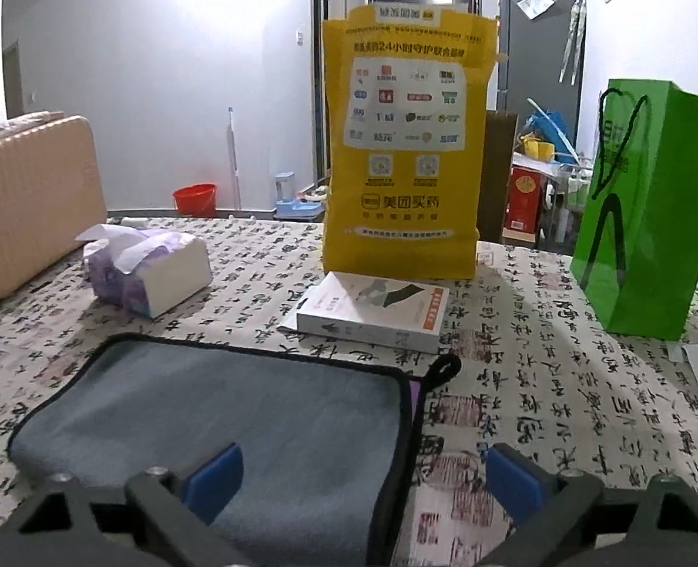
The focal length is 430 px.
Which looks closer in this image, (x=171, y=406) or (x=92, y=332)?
(x=171, y=406)

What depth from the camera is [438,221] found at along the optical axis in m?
0.457

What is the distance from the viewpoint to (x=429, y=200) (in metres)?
0.445

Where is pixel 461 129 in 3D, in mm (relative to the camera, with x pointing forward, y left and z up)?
(411, -110, 157)

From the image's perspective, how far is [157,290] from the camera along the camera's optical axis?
43.7 centimetres

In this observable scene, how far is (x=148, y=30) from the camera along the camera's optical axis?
8.500ft

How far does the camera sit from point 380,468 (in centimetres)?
23.8

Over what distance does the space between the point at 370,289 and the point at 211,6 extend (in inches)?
114.67

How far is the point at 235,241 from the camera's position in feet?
2.119

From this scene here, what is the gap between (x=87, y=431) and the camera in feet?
0.868

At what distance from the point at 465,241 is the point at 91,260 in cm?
43.9

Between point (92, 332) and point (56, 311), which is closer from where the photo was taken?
point (92, 332)

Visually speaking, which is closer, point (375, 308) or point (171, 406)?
point (171, 406)

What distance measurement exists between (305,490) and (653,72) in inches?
67.15

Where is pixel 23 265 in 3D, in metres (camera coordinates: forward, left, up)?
(0.531, 0.492, 0.047)

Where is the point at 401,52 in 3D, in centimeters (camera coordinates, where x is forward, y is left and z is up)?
(36.6, -4.6, 21.7)

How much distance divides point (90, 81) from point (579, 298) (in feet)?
12.597

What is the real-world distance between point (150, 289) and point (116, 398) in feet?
0.497

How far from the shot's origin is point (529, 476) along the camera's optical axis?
3.98 inches

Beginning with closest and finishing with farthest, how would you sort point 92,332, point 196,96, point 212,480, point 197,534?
point 197,534
point 212,480
point 92,332
point 196,96

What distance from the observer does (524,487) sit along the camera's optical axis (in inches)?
3.98

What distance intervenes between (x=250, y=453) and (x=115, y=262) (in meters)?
0.284

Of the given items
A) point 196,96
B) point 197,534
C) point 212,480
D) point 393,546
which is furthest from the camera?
point 196,96
